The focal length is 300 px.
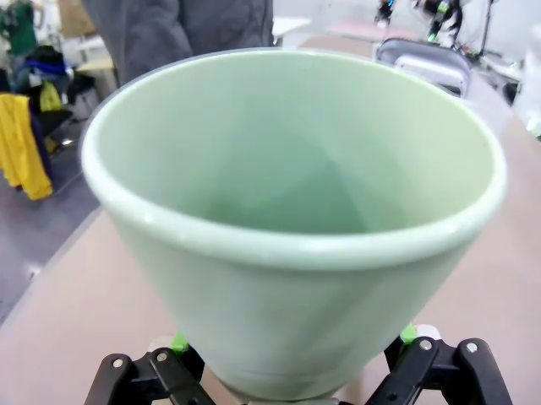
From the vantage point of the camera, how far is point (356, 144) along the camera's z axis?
0.305 feet

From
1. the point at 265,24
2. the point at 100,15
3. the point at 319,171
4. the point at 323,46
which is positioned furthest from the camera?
the point at 323,46

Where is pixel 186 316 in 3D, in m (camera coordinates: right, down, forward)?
(-0.020, 0.022, 0.063)

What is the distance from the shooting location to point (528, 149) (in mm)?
401

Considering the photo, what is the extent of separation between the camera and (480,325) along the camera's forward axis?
0.18 metres

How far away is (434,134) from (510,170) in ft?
1.30

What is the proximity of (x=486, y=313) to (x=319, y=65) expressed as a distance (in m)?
0.21

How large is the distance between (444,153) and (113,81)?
2.27m

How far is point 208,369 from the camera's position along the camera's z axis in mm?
160

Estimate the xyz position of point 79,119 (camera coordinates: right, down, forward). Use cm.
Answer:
(-161.0, -80.1, 204.9)

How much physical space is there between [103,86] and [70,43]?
0.50m

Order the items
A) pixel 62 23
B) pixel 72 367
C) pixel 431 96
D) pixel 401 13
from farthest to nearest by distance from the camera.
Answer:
1. pixel 401 13
2. pixel 62 23
3. pixel 72 367
4. pixel 431 96

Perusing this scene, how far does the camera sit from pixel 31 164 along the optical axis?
4.220 ft

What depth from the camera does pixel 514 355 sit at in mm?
157

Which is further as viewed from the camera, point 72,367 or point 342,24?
point 342,24

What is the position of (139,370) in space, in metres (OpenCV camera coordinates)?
(-0.046, 0.052, 0.087)

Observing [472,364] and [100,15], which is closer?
[472,364]

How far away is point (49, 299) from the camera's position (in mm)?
191

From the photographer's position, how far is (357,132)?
0.09 metres

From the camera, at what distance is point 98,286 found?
0.20m

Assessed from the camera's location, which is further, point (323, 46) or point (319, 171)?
point (323, 46)

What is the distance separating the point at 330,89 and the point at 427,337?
0.09 meters

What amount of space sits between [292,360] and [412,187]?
0.192 feet
